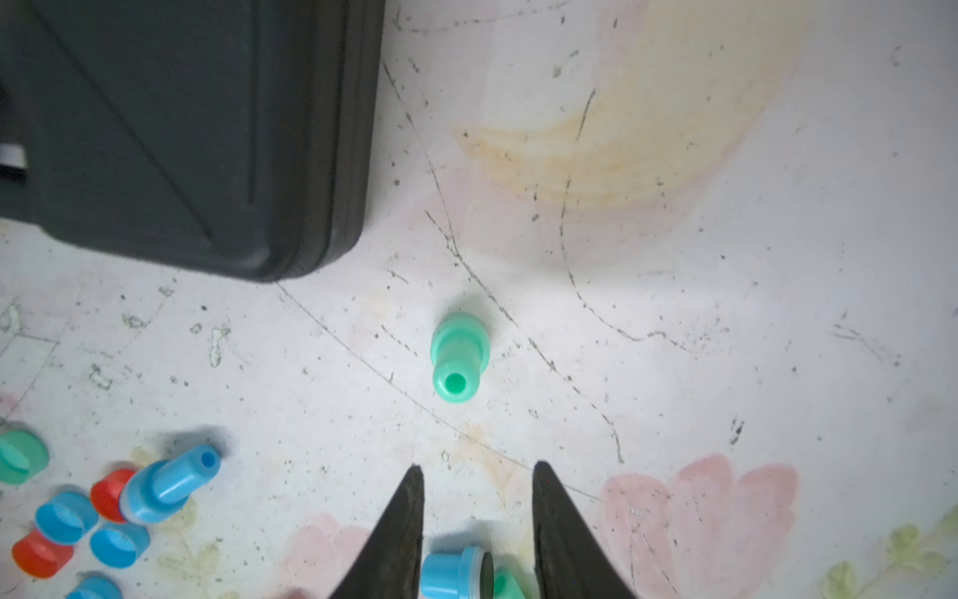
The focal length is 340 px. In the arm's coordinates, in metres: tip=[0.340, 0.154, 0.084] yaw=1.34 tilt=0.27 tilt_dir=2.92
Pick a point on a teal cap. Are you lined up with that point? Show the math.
Teal cap: at (460, 340)
Where the gripper would land: (476, 374)
Error right in the picture ≈ -0.007 m
Error up in the picture ≈ 0.024 m
Picture right, in the arm's axes = (cos(yaw), sin(yaw)) = (cos(1.34), sin(1.34)) = (0.229, 0.973)
Picture up, in the arm's axes = (-sin(yaw), cos(yaw)) = (-0.973, 0.229)
Move = error right × picture right + error up × picture up = -0.007 × (0.229, 0.973) + 0.024 × (-0.973, 0.229) = (-0.025, -0.001) m
Target = tip + move = (0.340, 0.154) + (-0.025, -0.001) = (0.315, 0.153) m
Length of the move = √((-0.025)² + (-0.001)²) = 0.025 m
Lined up (within 0.02 m)? 0.025 ≥ 0.02, so no
